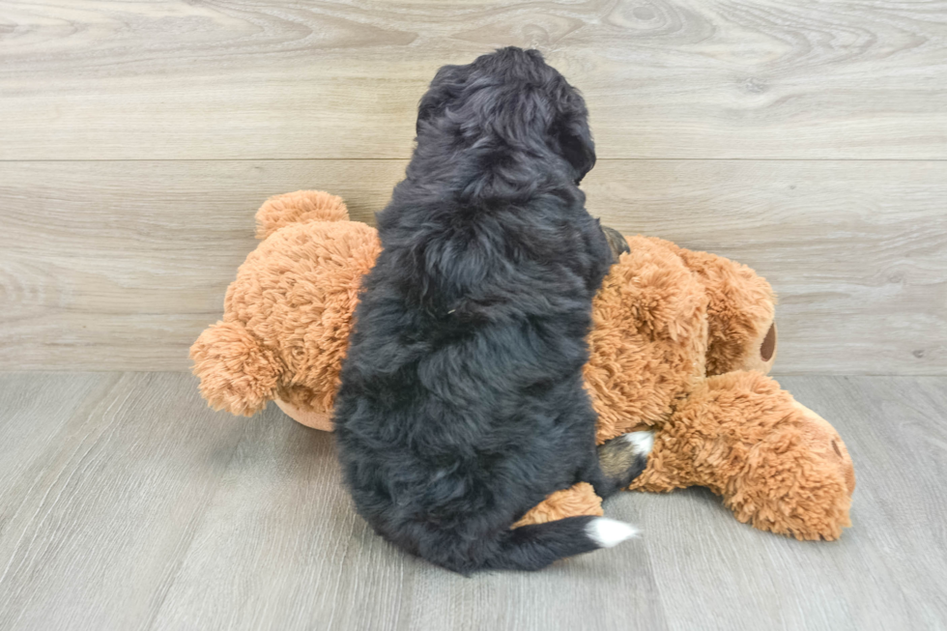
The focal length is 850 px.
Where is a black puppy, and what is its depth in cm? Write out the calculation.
Location: (482, 330)
Endpoints: (467, 570), (505, 48)
Size in the image = sqrt((505 - 467)^2 + (570 - 48)^2) = 523 px
Actual size ≈ 29.1 cm
Depth = focal length * actual size / size in the image = 850 * 29.1 / 523 = 47.3 cm
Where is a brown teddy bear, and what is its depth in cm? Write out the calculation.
Location: (635, 365)
Endpoints: (229, 288), (843, 443)
Size in the image = sqrt((843 - 229)^2 + (443 - 288)^2) = 633 px
Actual size ≈ 40.4 cm
Depth = focal length * actual size / size in the image = 850 * 40.4 / 633 = 54.2 cm
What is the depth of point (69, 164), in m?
0.649
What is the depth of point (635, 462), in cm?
55.1
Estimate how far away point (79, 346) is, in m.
0.721
